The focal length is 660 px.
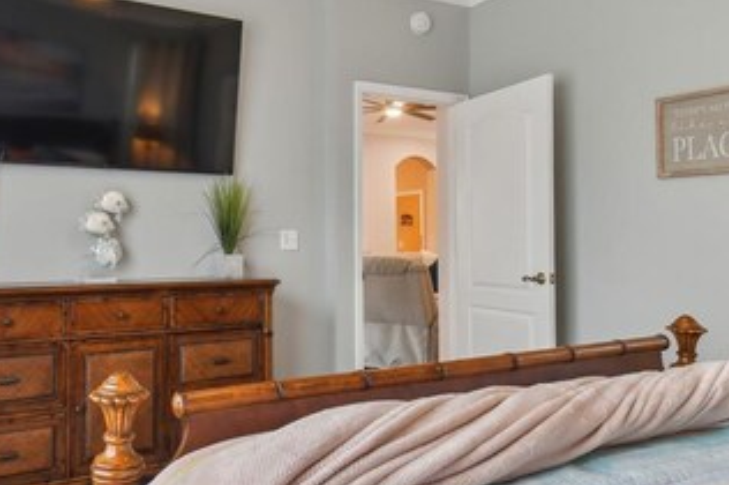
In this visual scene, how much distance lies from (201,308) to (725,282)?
2.34 metres

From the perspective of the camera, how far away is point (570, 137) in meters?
3.93

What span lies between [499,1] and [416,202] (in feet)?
16.8

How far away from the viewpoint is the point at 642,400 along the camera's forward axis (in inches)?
60.0

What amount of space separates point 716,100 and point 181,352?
8.71ft

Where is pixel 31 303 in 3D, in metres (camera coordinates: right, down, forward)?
(-1.32, 0.24, 2.40)

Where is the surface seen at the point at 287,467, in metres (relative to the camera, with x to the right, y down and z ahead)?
(-0.12, 0.34, 1.00)

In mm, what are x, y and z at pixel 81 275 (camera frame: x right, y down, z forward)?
(-1352, 159, 2945)

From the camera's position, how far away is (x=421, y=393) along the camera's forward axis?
5.39 feet

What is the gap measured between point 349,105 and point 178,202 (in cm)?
117

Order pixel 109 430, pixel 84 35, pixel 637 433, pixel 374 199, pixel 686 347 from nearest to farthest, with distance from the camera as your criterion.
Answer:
pixel 109 430
pixel 637 433
pixel 686 347
pixel 84 35
pixel 374 199

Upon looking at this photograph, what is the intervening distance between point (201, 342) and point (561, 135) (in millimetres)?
2343

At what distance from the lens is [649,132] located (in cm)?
361

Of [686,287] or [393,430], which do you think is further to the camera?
[686,287]

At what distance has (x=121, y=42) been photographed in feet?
10.1

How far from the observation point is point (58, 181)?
291 centimetres

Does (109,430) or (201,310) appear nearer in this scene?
(109,430)

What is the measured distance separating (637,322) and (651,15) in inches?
59.2

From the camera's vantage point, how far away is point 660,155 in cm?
355

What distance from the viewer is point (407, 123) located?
854 centimetres

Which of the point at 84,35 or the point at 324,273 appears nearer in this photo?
the point at 84,35

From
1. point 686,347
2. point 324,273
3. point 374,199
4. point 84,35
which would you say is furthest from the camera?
point 374,199

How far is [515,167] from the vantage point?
3905mm
